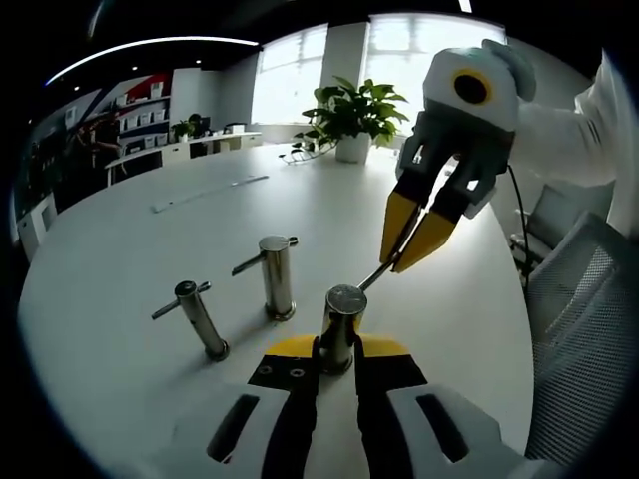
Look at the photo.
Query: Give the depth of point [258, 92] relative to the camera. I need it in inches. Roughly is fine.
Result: 126 inches
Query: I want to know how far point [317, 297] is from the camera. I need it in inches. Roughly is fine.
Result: 7 inches
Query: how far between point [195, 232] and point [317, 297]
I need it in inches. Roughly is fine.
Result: 8 inches
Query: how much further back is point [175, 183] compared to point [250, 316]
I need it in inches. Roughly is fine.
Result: 11 inches
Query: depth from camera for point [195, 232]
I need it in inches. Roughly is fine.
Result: 10 inches
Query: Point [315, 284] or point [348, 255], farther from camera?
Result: point [348, 255]
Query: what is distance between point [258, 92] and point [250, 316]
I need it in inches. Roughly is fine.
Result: 178 inches
